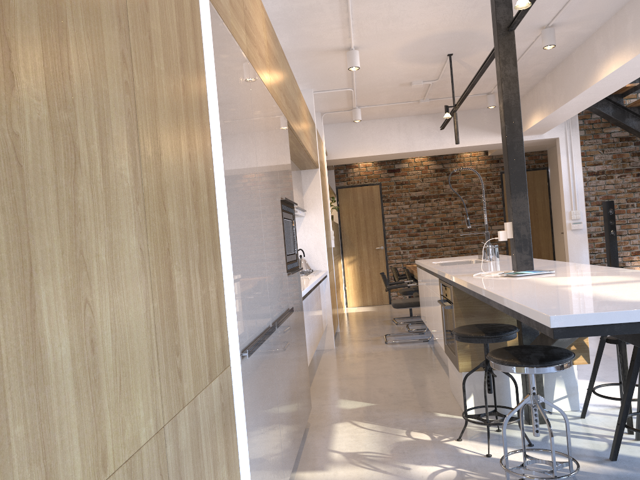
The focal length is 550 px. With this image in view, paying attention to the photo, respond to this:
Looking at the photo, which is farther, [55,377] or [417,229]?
[417,229]

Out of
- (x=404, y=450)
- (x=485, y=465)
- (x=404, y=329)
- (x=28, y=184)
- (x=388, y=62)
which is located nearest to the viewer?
(x=28, y=184)

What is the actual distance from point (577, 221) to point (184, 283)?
7.53 m

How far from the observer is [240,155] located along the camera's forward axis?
6.81 ft

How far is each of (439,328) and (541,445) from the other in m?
1.47

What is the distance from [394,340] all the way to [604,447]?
3.48 metres

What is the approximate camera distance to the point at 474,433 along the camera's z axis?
3209 mm

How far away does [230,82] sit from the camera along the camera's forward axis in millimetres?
2008

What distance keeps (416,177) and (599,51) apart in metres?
4.77

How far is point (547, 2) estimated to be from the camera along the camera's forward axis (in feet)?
14.0

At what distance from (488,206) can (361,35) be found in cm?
565

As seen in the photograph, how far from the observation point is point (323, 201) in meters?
6.33

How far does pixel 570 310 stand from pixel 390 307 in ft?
25.3

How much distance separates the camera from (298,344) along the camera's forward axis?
322 cm

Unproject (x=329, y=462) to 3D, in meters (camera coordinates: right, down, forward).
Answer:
(0.05, 1.15, 2.96)

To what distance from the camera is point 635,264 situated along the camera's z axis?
7667mm

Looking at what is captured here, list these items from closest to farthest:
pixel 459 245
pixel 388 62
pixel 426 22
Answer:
pixel 426 22 → pixel 388 62 → pixel 459 245

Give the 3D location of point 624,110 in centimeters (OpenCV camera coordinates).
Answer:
(395, -179, 720)

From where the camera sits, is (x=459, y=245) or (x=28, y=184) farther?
(x=459, y=245)

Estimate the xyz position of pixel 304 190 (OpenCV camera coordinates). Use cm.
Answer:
(-17, -64, 610)

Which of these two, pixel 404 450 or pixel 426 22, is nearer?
pixel 404 450

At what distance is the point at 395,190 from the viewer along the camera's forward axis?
9.66 m

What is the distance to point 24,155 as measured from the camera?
727 mm
